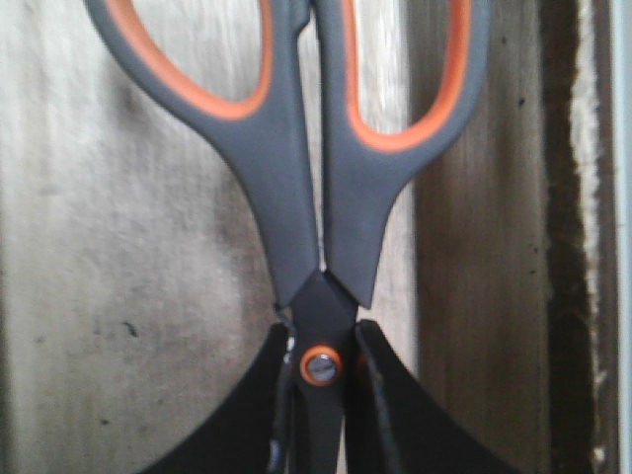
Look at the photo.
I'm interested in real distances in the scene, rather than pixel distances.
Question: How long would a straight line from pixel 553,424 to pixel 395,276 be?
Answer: 3 inches

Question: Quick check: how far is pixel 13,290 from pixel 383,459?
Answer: 5 inches

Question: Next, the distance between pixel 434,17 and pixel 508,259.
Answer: 4 inches

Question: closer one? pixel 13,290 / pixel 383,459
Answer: pixel 383,459

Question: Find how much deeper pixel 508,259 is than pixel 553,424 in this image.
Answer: 4 inches

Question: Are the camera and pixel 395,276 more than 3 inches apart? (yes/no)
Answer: yes

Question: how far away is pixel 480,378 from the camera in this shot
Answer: 9 inches

